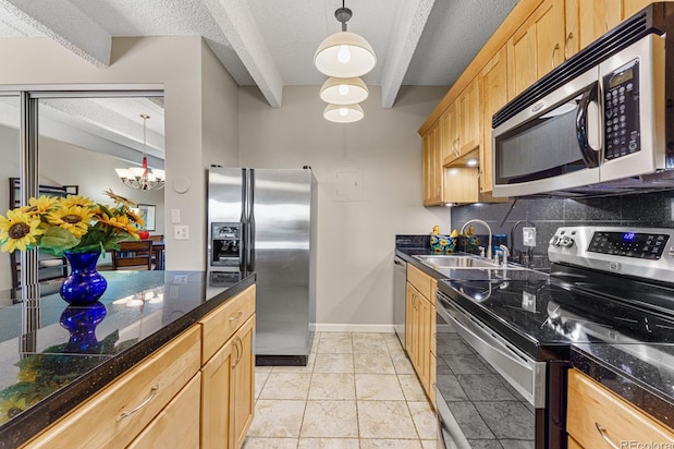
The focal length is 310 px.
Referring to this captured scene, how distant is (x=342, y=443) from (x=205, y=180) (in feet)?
7.06

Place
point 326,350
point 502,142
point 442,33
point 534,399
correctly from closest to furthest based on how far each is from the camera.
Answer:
point 534,399
point 502,142
point 442,33
point 326,350

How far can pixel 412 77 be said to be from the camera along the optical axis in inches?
127

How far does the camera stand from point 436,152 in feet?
9.63

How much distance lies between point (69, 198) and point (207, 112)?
189cm

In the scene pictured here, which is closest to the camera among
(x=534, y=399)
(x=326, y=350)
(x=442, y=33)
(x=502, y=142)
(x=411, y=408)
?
(x=534, y=399)

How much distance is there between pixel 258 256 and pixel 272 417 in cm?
123

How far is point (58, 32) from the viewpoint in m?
2.11

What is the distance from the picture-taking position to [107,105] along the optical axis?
3679 mm

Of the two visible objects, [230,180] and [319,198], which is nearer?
[230,180]

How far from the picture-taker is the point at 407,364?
2663mm

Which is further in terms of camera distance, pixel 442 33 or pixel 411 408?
pixel 442 33

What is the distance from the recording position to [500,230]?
92.8 inches

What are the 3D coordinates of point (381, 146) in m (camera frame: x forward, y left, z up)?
(3.47, -0.51, 0.89)

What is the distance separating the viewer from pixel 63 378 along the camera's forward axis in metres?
0.57

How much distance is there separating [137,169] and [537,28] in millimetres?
4356

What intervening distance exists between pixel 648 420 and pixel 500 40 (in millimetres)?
1870

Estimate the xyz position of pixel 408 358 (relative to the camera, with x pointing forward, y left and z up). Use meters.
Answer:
(2.74, -0.65, -1.19)

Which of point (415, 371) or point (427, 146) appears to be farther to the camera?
point (427, 146)

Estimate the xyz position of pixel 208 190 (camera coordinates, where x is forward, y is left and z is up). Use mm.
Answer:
(2620, 1091, 293)

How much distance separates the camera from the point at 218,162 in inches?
115

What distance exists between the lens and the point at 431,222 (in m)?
3.45

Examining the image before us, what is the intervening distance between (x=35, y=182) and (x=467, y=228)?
13.0ft
